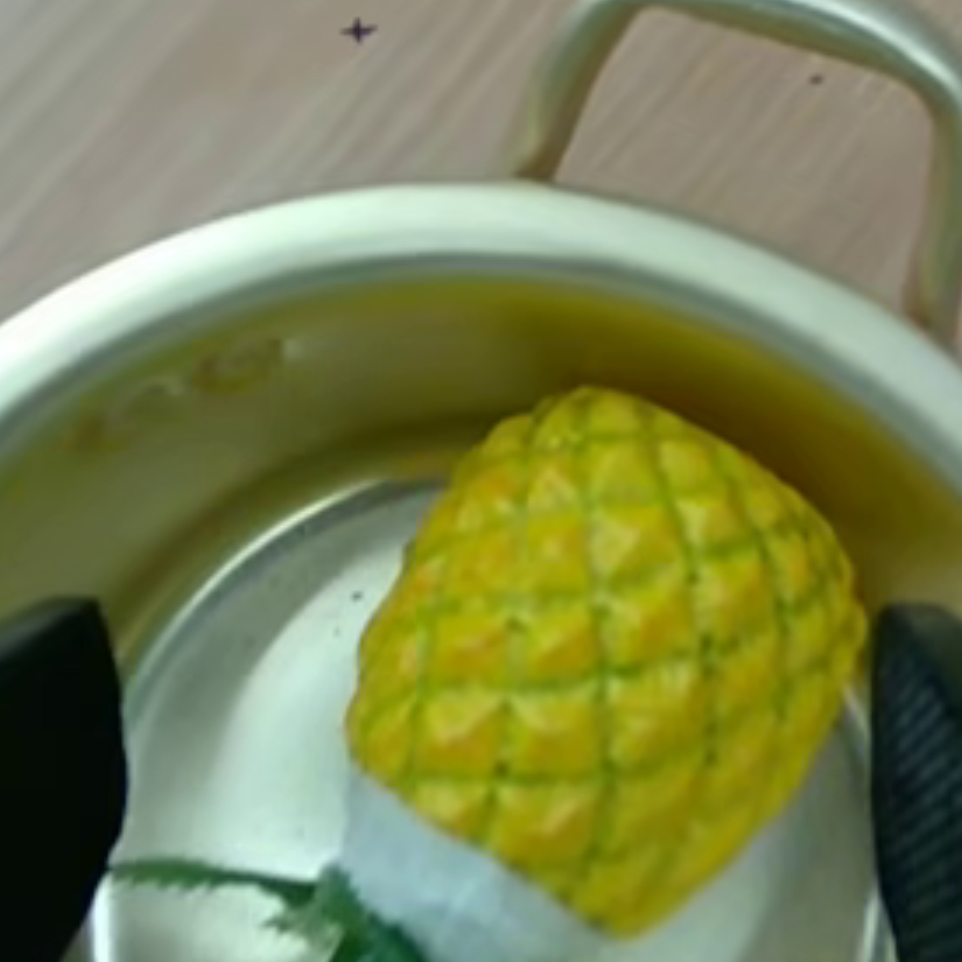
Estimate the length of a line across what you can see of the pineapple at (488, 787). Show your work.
Physical span ≈ 4.4 cm
Edges: (349, 715), (690, 893)
Span in pixels = √((690 − 349)² + (893 − 715)²) = 385 px
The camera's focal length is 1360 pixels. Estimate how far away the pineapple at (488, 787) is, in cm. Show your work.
Depth = focal length × physical span ÷ span in pixels = 1360 × 4.4 ÷ 385 = 15.5 cm
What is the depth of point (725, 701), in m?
0.15
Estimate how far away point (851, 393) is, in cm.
14.6
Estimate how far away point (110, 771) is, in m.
0.12
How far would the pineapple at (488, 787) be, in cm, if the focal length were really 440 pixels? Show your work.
Depth = focal length × physical span ÷ span in pixels = 440 × 4.4 ÷ 385 = 5.0 cm
